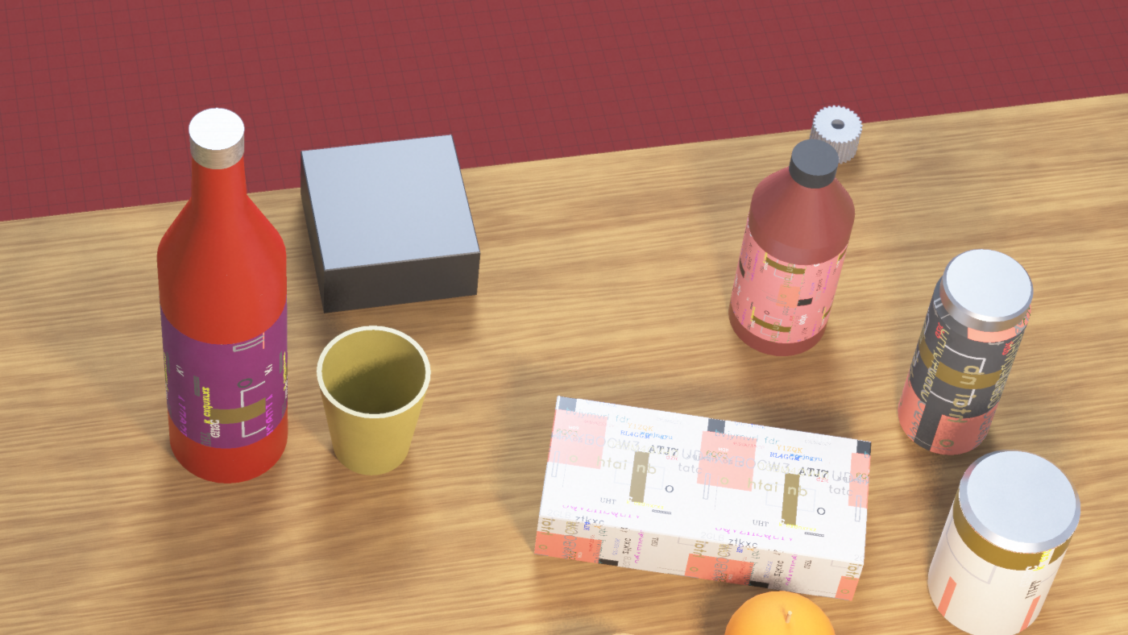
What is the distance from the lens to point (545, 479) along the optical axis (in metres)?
1.66

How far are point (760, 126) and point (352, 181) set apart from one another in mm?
1305

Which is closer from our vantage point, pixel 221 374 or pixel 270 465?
pixel 221 374

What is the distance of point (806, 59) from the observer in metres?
3.10

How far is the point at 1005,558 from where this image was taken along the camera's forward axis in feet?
5.22

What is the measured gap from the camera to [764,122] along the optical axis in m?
3.04

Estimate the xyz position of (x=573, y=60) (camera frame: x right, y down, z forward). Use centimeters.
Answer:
(1.1, -29.6, 307.3)

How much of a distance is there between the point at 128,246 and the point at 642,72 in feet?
4.42

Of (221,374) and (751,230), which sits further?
(751,230)

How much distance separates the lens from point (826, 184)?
1677 mm

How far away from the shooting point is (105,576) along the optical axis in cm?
164.6

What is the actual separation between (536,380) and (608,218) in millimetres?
149

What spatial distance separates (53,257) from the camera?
1.79 metres

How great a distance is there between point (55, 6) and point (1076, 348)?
1.60m

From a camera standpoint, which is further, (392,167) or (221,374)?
(392,167)

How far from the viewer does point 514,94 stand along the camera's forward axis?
3.04 meters

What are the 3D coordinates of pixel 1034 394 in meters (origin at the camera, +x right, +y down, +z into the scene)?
(0.316, 0.052, 1.786)
